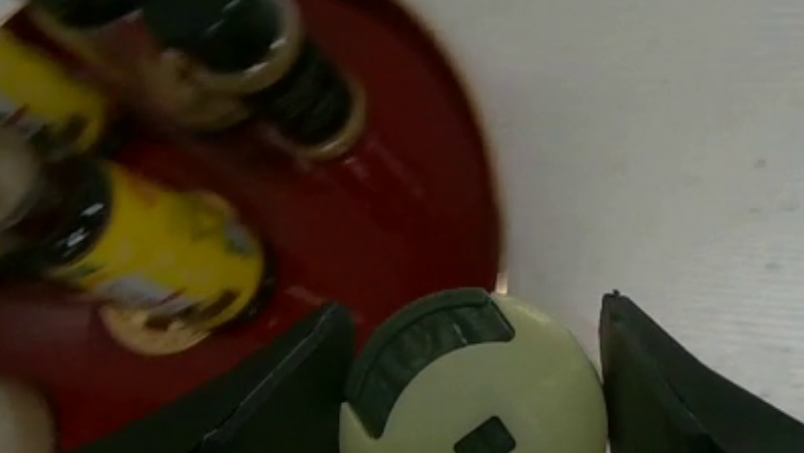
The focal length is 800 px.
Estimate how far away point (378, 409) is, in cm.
11.8
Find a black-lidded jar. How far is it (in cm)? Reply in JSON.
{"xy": [213, 7], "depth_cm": 24.3}
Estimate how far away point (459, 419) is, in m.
0.12
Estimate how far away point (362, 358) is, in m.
0.13
